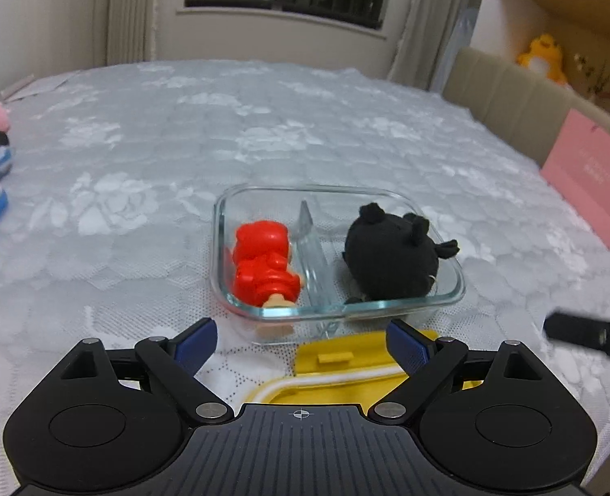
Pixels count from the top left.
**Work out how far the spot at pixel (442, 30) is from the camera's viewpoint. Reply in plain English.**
Maybe 160.5 centimeters.

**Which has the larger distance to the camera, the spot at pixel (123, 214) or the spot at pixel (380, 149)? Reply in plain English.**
I think the spot at pixel (380, 149).

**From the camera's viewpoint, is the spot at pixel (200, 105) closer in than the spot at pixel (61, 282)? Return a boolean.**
False

